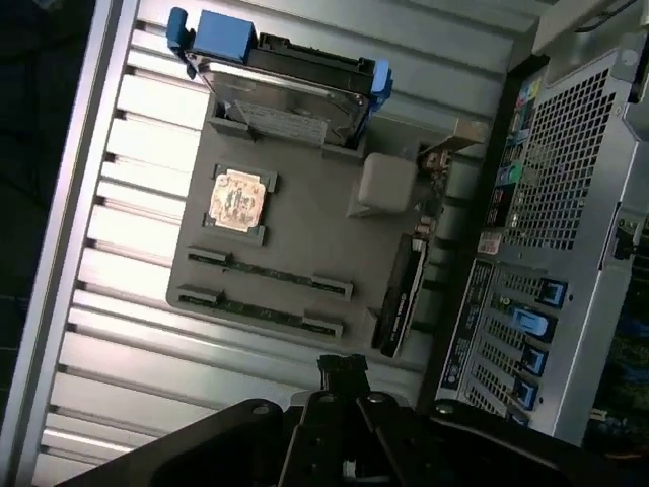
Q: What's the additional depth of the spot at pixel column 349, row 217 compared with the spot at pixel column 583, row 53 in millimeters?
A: 81 mm
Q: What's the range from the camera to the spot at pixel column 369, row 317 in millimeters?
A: 342 mm
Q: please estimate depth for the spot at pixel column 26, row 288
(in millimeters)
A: 1167 mm
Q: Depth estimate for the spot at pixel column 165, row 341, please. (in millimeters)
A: 365 mm
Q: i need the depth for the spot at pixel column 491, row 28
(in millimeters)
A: 359 mm
